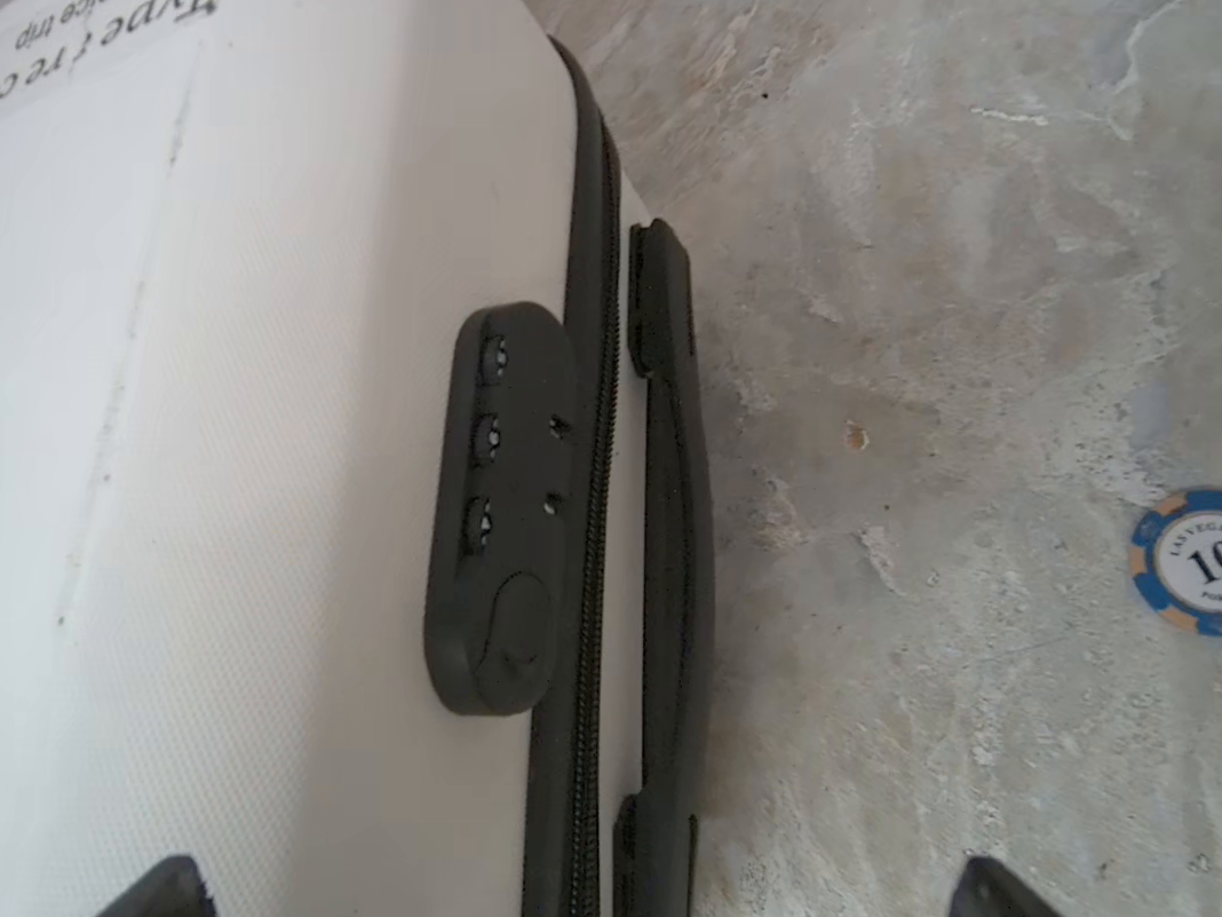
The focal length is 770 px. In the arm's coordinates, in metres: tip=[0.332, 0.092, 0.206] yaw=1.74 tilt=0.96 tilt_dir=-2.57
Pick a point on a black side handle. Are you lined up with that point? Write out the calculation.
Black side handle: pixel (657, 827)
Where the gripper would land if it went straight down: (842, 836)
Gap right in the image ≈ -0.033 m
Gap up in the image ≈ 0.005 m
Image right, in the arm's axes = (cos(yaw), sin(yaw)) = (cos(1.74), sin(1.74)) = (-0.168, 0.986)
Image up, in the arm's axes = (-sin(yaw), cos(yaw)) = (-0.986, -0.168)
Move = gap right · image right + gap up · image up = -0.033 · (-0.168, 0.986) + 0.005 · (-0.986, -0.168) = (0.001, -0.033) m
Target = tip + move = (0.332, 0.092) + (0.001, -0.033) = (0.333, 0.059) m
Distance to move = √(0.001² + (-0.033)²) = 0.033 m
Lined up (within 0.02 m)? 0.033 ≥ 0.02, so no
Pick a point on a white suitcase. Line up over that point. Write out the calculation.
White suitcase: pixel (32, 569)
Where the gripper would land if it went straight down: (842, 836)
Gap right in the image ≈ -0.098 m
Gap up in the image ≈ 0.048 m
Image right, in the arm's axes = (cos(yaw), sin(yaw)) = (cos(1.74), sin(1.74)) = (-0.168, 0.986)
Image up, in the arm's axes = (-sin(yaw), cos(yaw)) = (-0.986, -0.168)
Move = gap right · image right + gap up · image up = -0.098 · (-0.168, 0.986) + 0.048 · (-0.986, -0.168) = (-0.031, -0.105) m
Target = tip + move = (0.332, 0.092) + (-0.031, -0.105) = (0.301, -0.013) m
Distance to move = √((-0.031)² + (-0.105)²) = 0.109 m
Lined up to begin with (within 0.02 m)? 0.109 ≥ 0.02, so no
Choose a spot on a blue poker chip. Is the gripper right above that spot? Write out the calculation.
Blue poker chip: pixel (1214, 550)
Where the gripper would land if it went straight down: (842, 836)
Gap right in the image ≈ 0.117 m
Gap up in the image ≈ 0.073 m
Image right, in the arm's axes = (cos(yaw), sin(yaw)) = (cos(1.74), sin(1.74)) = (-0.168, 0.986)
Image up, in the arm's axes = (-sin(yaw), cos(yaw)) = (-0.986, -0.168)
Move = gap right · image right + gap up · image up = 0.117 · (-0.168, 0.986) + 0.073 · (-0.986, -0.168) = (-0.092, 0.103) m
Target = tip + move = (0.332, 0.092) + (-0.092, 0.103) = (0.240, 0.195) m
Distance to move = √((-0.092)² + 0.103²) = 0.138 m
Lined up (within 0.02 m)? 0.138 ≥ 0.02, so no
